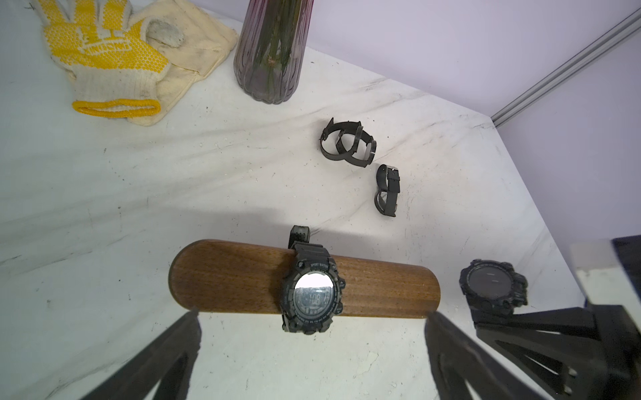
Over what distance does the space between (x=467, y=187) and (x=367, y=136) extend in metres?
0.287

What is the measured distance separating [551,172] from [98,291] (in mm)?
947

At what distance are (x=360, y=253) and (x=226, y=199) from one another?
0.637 ft

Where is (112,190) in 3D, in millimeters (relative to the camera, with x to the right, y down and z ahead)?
(-212, -7, 236)

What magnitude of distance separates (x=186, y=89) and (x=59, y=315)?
27.0 centimetres

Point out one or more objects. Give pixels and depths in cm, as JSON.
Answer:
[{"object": "strapped watch", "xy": [312, 294], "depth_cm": 17.3}, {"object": "stand", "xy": [235, 274], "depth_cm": 17.0}]

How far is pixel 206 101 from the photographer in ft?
1.070

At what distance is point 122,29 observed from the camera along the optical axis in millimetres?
303

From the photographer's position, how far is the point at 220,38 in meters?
0.375

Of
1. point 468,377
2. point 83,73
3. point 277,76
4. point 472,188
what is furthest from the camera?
point 472,188

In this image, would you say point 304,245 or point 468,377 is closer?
point 468,377

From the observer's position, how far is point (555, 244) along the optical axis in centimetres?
55.6

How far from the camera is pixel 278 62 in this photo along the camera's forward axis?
0.321 m

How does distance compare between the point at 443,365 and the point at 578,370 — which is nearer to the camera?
the point at 443,365

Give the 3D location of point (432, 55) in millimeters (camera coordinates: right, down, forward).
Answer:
(283, -322, 544)

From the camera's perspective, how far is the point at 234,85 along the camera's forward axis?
0.360 meters

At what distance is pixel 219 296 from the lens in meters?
0.164

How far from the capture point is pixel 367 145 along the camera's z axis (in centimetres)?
40.1
